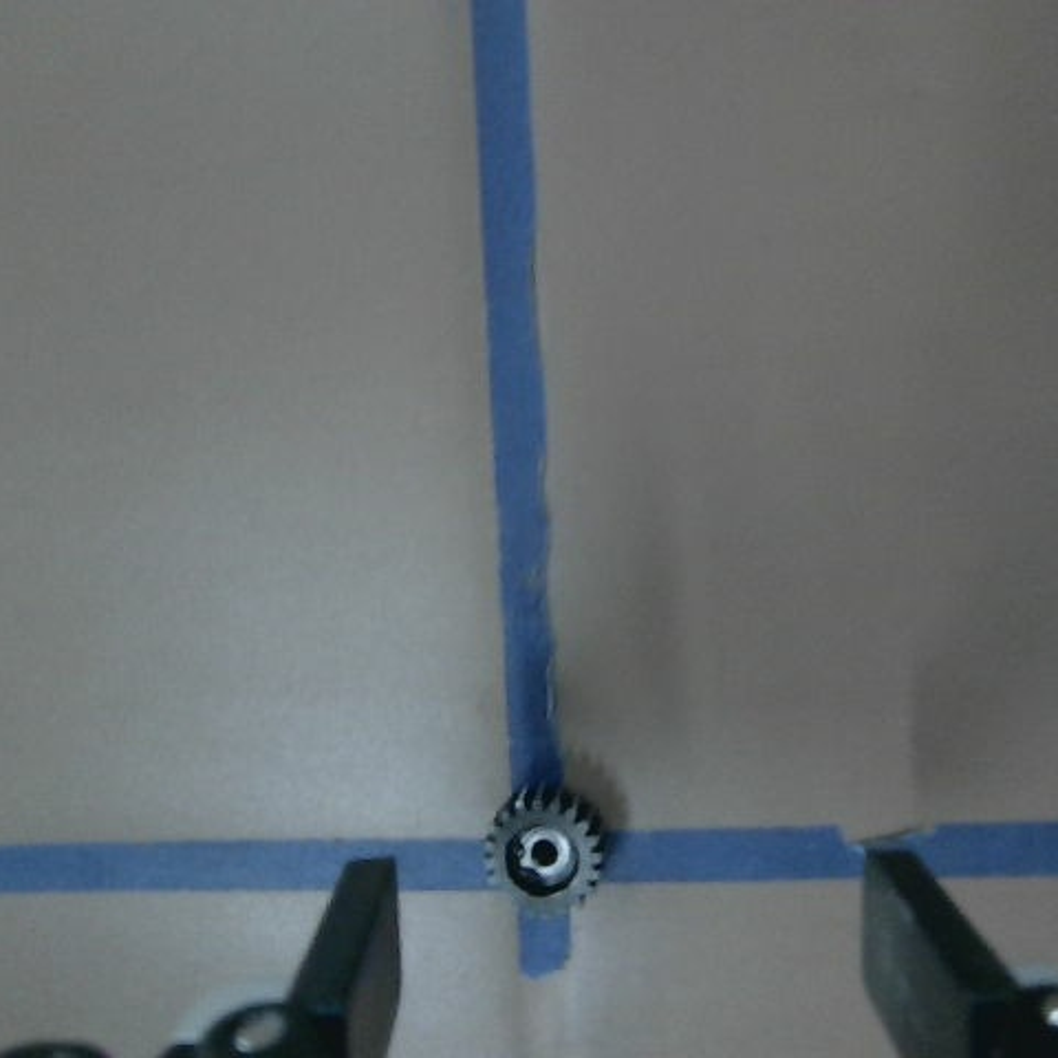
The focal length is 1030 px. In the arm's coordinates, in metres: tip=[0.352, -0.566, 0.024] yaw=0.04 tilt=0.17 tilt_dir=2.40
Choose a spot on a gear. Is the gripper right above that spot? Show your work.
Gear: at (543, 849)
Where the gripper would land: (635, 841)
Gap right in the image ≈ -0.017 m
Gap up in the image ≈ 0.000 m
Image right, in the arm's axes = (cos(yaw), sin(yaw)) = (cos(0.04), sin(0.04)) = (0.999, 0.040)
Image up, in the arm's axes = (-sin(yaw), cos(yaw)) = (-0.040, 0.999)
Move = gap right × image right + gap up × image up = -0.017 × (0.999, 0.040) + 0.000 × (-0.040, 0.999) = (-0.017, -0.001) m
New position = tip + move = (0.352, -0.566) + (-0.017, -0.001) = (0.335, -0.567) m
Distance to move = √((-0.017)² + (-0.001)²) = 0.017 m
Lined up (within 0.02 m)? 0.017 < 0.02, so yes
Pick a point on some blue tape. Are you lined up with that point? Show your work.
Blue tape: at (530, 519)
Where the gripper would land: (635, 841)
Gap right in the image ≈ -0.018 m
Gap up in the image ≈ 0.060 m
Image right, in the arm's axes = (cos(yaw), sin(yaw)) = (cos(0.04), sin(0.04)) = (0.999, 0.040)
Image up, in the arm's axes = (-sin(yaw), cos(yaw)) = (-0.040, 0.999)
Move = gap right × image right + gap up × image up = -0.018 × (0.999, 0.040) + 0.060 × (-0.040, 0.999) = (-0.020, 0.059) m
New position = tip + move = (0.352, -0.566) + (-0.020, 0.059) = (0.332, -0.507) m
Distance to move = √((-0.020)² + 0.059²) = 0.062 m
Lined up (within 0.02 m)? 0.062 ≥ 0.02, so no
